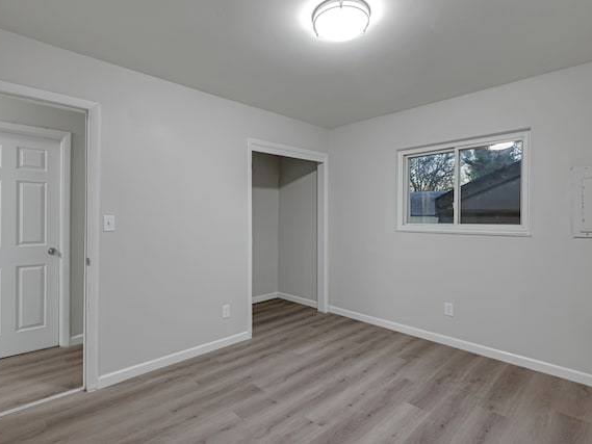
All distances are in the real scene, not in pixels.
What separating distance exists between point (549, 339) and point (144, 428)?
10.2 feet

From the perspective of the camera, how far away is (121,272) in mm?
2497

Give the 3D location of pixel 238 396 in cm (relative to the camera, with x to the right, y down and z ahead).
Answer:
(-41, 125, 229)

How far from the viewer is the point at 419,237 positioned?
11.5ft

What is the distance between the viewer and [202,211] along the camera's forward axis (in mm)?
3022

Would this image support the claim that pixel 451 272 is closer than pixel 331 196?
Yes

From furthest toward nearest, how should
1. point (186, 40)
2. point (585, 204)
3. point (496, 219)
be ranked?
point (496, 219) → point (585, 204) → point (186, 40)

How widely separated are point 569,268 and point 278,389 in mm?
2456

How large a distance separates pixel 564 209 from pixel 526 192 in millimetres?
299

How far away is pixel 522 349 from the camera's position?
2849 mm

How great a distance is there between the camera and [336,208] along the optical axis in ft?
14.0

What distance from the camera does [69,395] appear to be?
2.25 meters

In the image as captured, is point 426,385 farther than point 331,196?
No

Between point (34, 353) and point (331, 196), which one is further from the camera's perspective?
point (331, 196)

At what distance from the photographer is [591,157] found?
8.32 feet

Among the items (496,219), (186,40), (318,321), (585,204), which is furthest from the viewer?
(318,321)

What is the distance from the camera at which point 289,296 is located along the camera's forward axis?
5.03 meters

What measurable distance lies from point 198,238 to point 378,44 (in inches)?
84.7

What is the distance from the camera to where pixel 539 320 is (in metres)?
2.77

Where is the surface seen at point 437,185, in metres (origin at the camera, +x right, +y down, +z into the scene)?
(1.52, -0.39, 3.54)

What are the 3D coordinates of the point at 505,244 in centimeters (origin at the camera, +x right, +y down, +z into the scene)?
(186, 20, 294)

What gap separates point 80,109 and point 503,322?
3889 millimetres

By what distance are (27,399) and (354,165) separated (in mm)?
3743
